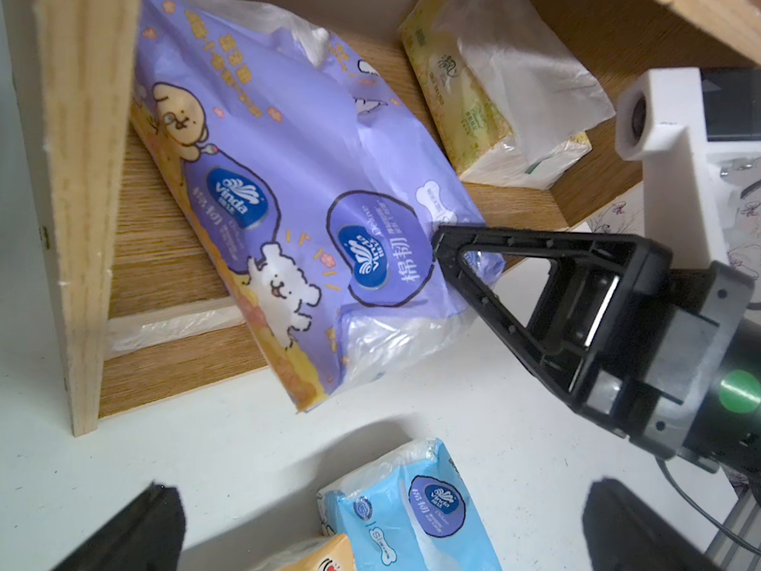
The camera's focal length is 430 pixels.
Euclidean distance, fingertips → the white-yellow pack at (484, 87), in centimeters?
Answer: 21.9 cm.
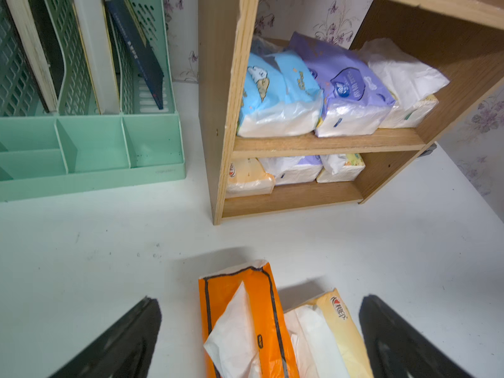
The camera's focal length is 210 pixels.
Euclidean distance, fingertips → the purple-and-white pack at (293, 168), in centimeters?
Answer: 29.2 cm.
